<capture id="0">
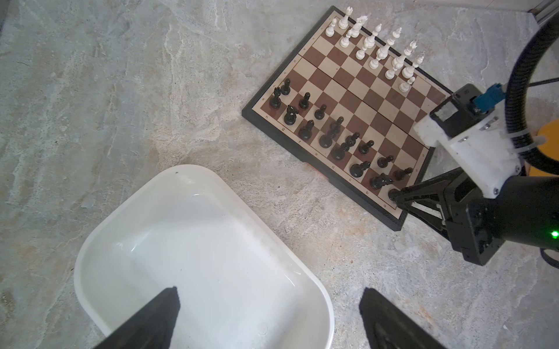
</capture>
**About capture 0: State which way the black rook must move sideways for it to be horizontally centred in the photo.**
Left

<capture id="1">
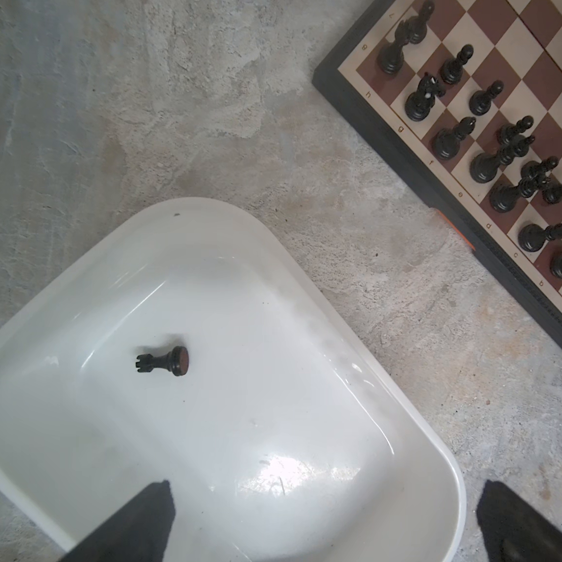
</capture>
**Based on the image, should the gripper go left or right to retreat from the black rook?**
Right

